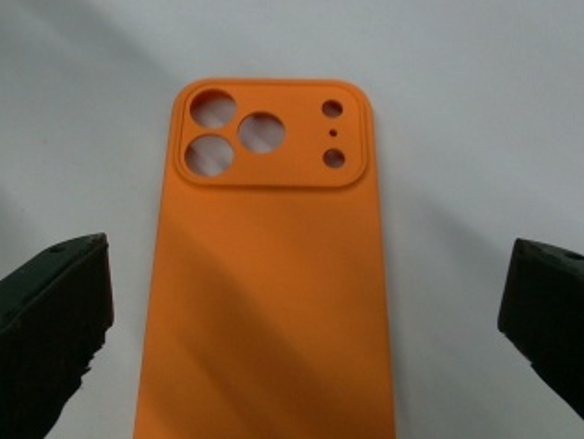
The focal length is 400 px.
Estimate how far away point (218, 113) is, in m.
0.15
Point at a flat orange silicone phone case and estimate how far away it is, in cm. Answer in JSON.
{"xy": [271, 273], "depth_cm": 12.6}
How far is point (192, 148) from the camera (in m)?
0.14
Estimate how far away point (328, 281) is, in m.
0.12
